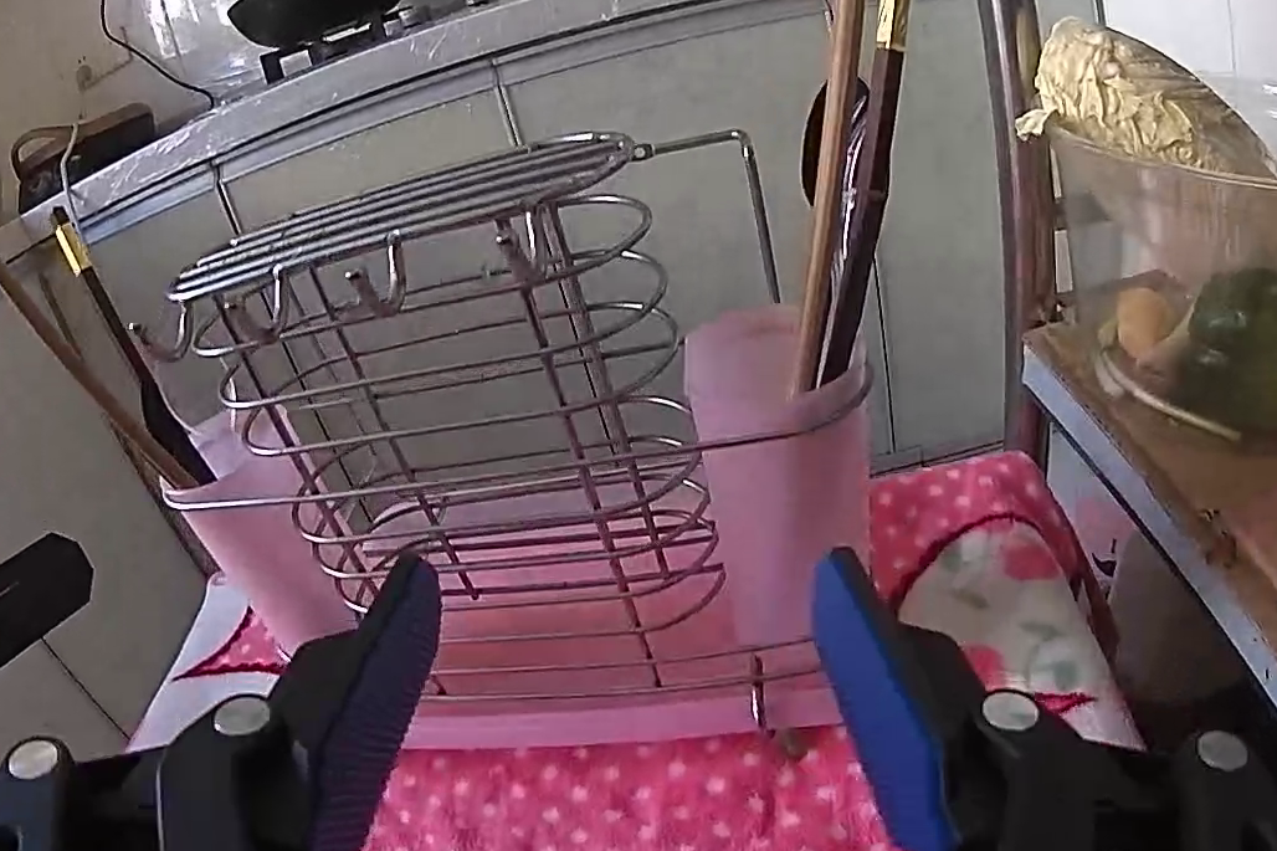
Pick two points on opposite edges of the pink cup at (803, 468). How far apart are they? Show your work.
Real size ≈ 5.3 cm
Endpoints: (709, 486), (869, 457)
Size in pixels = √((869 - 709)² + (486 - 457)²) = 163 px
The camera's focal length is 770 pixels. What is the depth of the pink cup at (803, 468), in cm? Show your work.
Depth = focal length · real size / size in pixels = 770 · 5.3 / 163 = 25.0 cm
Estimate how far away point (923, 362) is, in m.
1.03
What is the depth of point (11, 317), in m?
0.84
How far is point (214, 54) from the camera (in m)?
1.30
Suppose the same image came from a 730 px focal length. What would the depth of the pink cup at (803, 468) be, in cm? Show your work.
Depth = focal length · real size / size in pixels = 730 · 5.3 / 163 = 23.7 cm
